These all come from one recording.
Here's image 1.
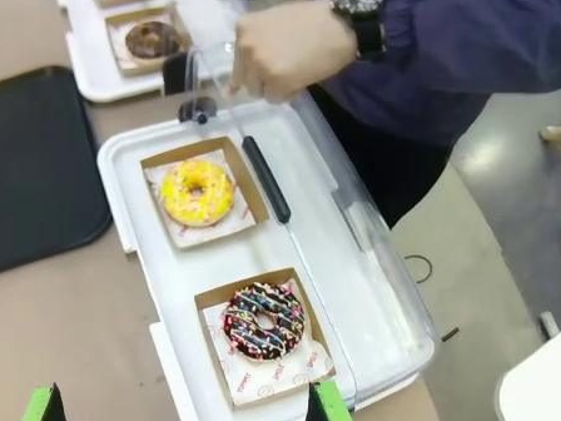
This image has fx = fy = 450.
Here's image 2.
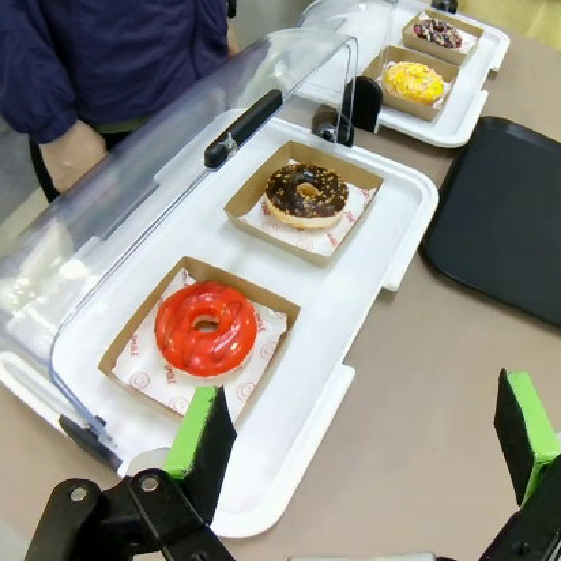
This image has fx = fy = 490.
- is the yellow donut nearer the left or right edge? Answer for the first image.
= left
